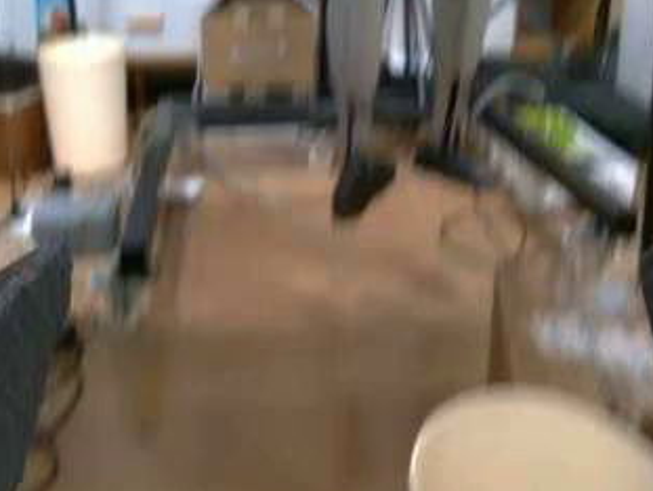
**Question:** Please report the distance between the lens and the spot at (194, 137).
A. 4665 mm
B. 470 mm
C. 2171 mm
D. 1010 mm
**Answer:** C.

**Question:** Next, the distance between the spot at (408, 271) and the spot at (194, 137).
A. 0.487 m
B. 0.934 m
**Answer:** B.

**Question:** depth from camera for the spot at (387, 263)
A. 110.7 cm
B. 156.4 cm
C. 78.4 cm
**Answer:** B.

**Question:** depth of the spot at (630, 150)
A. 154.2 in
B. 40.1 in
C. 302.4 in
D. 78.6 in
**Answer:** D.

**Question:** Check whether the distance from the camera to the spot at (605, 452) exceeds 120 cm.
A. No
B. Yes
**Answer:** A.

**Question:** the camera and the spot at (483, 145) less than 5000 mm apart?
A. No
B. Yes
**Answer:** B.

